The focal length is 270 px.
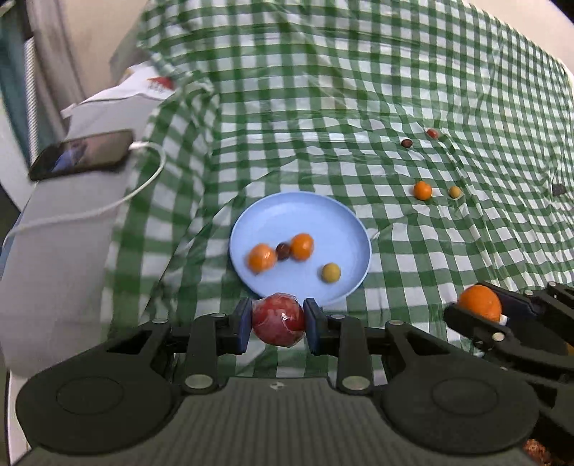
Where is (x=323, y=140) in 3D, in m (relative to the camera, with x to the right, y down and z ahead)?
(0.100, -0.221, 0.564)

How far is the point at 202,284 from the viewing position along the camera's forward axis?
35.3 centimetres

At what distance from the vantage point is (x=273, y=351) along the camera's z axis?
11.50 inches

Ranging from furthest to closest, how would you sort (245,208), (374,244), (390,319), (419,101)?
1. (419,101)
2. (245,208)
3. (374,244)
4. (390,319)

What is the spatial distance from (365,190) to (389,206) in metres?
0.06

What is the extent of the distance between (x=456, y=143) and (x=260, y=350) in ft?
2.33

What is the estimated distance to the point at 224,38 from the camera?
19.14 inches

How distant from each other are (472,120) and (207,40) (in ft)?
2.55

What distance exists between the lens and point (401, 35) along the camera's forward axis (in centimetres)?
49.6

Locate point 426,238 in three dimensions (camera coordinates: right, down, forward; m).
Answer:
(0.254, -0.001, 0.408)

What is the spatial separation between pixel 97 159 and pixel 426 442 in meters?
0.37

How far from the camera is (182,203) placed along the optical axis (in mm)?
359

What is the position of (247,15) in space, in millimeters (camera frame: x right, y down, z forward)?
(-73, -530, 463)

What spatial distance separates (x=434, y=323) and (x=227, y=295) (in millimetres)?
292

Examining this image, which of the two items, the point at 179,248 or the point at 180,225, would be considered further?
the point at 179,248

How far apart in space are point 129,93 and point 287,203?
35.9 cm

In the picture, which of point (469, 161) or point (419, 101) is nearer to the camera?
point (469, 161)

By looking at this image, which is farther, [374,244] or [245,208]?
[245,208]

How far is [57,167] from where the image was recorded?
24.8cm

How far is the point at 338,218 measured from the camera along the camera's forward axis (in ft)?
1.37

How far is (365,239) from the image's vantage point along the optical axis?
38.2 cm

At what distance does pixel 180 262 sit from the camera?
364 mm

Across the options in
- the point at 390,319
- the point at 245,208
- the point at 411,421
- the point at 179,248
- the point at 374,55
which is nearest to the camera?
the point at 411,421
